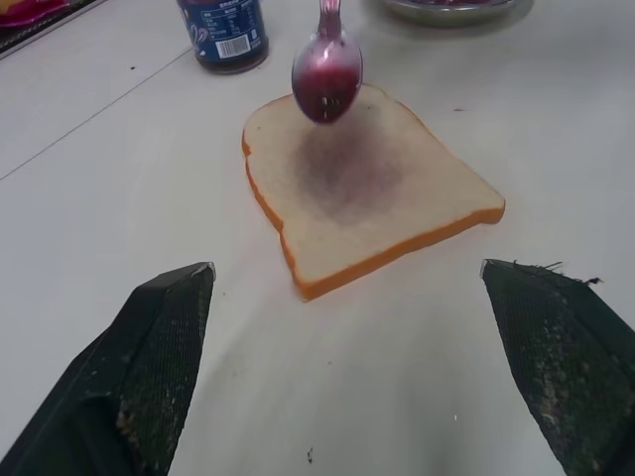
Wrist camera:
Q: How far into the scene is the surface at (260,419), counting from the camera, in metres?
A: It's roughly 0.146 metres from the lens.
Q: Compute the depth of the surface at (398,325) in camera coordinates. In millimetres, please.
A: The camera is 163 millimetres from the surface at (398,325).
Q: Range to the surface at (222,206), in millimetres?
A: Approximately 213 millimetres.
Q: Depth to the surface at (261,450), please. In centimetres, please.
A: The surface at (261,450) sits about 13.9 centimetres away.
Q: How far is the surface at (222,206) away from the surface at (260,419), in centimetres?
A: Estimated: 11.3 centimetres.
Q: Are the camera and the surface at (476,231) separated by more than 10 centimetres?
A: Yes
